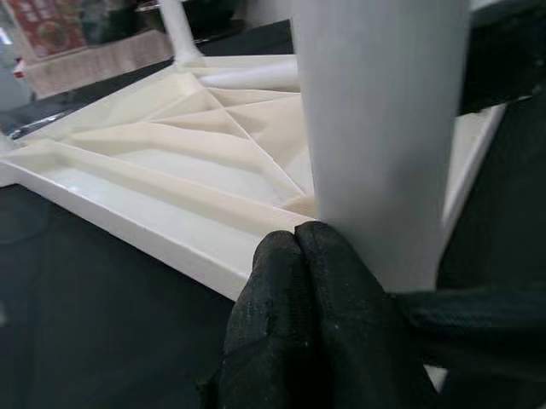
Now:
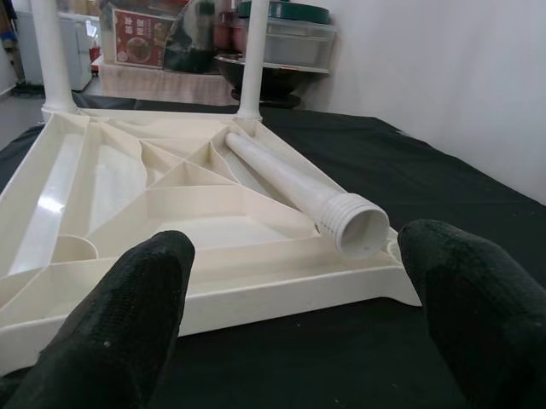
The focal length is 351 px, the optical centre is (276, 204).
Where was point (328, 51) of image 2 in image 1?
out of view
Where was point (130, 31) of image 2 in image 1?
[34, 18]
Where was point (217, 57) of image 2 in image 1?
[138, 9]
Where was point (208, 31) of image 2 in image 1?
out of view
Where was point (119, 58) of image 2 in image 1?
[39, 53]
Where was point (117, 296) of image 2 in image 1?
on the gripper
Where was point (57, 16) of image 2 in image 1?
out of view
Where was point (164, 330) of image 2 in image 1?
on the gripper
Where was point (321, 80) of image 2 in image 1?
out of view
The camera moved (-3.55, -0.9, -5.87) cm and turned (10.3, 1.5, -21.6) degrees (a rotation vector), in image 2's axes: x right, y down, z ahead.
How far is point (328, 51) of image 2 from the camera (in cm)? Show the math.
In image 1: out of view, so can't triangulate
Depth by eye ~ 119.1 cm
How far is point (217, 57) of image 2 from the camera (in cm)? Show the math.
In image 1: (138, 9)
Lens distortion: small
With the camera's turn undone = (138, 9) rotated by (-10.3, -1.5, 21.6) degrees = (204, 48)
Shift in x = 204 - 217 = -13 px
Pixels from centre = 204 - 276 = -72 px
Depth = (focal length * move right - pixels from centre * move ahead) / shift = (351 * (-3.55) - (-72) * (-5.87)) / (-13) = (-1246.05 - 422.64) / (-13) = -1668.69 / (-13) = 128.4 cm
